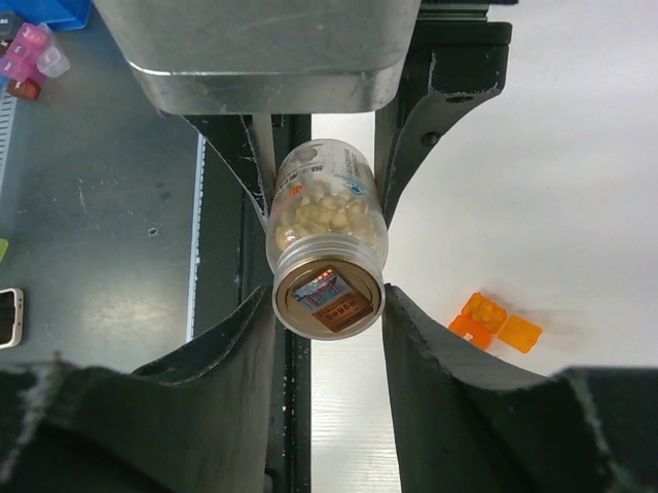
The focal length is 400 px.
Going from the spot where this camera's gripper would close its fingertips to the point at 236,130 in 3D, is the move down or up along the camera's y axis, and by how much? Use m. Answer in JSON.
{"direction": "up", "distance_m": 0.058}

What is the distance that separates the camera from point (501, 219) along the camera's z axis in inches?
17.23

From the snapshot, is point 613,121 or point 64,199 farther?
point 64,199

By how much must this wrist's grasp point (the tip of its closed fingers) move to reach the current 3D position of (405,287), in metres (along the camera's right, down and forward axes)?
(0.081, 0.025, 0.295)

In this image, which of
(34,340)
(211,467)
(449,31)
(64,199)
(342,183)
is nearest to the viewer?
(211,467)

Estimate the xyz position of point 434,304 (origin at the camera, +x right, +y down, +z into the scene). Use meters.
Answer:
(0.109, 0.060, 0.434)

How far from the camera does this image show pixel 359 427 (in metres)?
0.423

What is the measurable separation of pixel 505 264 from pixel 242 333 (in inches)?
15.04

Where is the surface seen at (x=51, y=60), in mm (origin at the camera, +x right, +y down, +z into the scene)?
(-434, -291, 613)

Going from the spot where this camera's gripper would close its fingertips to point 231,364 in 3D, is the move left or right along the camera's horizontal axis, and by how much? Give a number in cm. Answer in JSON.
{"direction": "left", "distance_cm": 1.9}

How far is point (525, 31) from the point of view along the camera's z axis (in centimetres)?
47.6

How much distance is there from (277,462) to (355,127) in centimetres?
47.0

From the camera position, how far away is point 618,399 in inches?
1.29

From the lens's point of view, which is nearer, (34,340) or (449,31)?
(449,31)

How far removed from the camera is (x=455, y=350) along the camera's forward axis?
0.090 meters

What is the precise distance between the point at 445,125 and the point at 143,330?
0.479 metres

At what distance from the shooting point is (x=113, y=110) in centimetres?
59.1

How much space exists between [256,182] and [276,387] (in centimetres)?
12.3

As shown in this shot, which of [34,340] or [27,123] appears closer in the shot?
[34,340]

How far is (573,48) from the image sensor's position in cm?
45.9

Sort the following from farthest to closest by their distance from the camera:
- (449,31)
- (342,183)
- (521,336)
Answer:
(521,336) → (342,183) → (449,31)

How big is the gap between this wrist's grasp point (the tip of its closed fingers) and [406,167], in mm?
62

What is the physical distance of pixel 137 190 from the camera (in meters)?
0.550

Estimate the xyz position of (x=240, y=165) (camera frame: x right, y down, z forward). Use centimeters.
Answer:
(-3.7, -3.3, 15.9)

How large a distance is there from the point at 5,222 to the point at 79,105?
0.207 metres

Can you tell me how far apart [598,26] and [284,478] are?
0.577m

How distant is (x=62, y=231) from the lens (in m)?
0.565
